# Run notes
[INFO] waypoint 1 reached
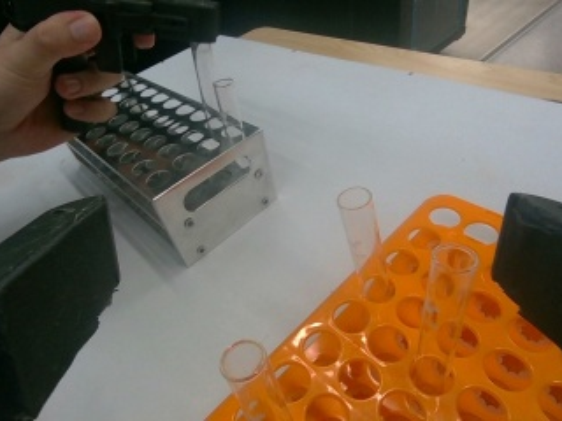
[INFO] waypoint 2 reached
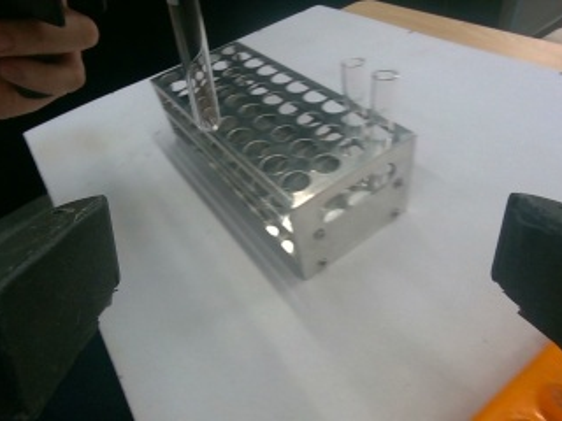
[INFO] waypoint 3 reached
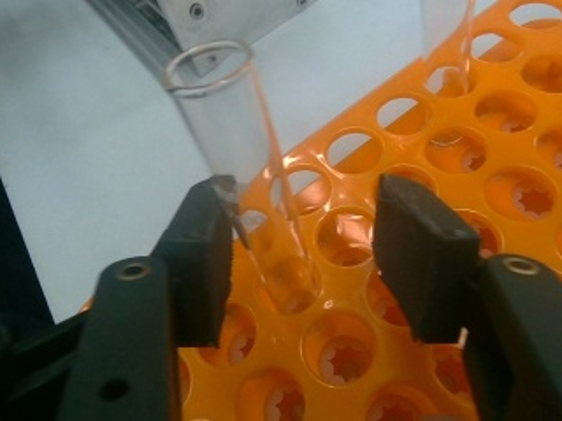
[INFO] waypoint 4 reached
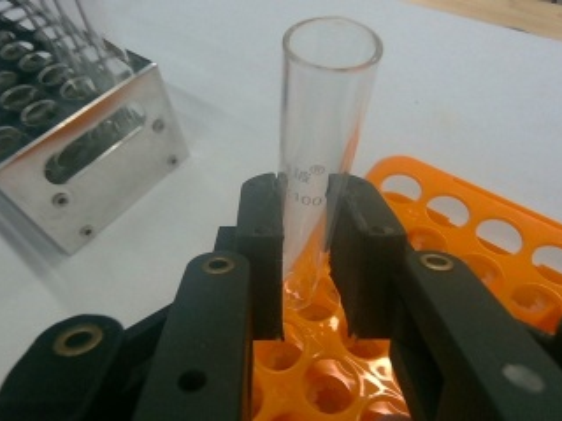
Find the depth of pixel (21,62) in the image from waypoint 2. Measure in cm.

Roughly 21.7 centimeters from the viewpoint.

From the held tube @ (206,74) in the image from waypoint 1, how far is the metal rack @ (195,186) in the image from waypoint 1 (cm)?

Straight line: 8.7 centimeters.

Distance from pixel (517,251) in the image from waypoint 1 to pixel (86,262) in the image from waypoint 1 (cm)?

I get 8.8 centimeters.

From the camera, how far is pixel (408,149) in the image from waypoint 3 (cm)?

That's 12.4 centimeters.

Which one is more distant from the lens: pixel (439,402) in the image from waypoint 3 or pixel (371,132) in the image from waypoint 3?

Pixel (371,132) in the image from waypoint 3, it's more distant.

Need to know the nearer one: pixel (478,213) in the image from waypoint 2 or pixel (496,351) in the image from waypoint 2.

It's pixel (496,351) in the image from waypoint 2.

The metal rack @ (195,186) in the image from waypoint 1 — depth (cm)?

28.6 centimeters or so.

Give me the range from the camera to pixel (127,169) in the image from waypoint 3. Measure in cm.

About 21.6 centimeters.

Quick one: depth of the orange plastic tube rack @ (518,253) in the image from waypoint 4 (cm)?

15.2 centimeters.

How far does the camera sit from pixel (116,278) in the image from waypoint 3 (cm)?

About 6.8 centimeters.

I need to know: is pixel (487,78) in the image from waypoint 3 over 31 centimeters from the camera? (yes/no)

No

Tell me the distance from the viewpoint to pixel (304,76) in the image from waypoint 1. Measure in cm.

Approximately 52.0 centimeters.

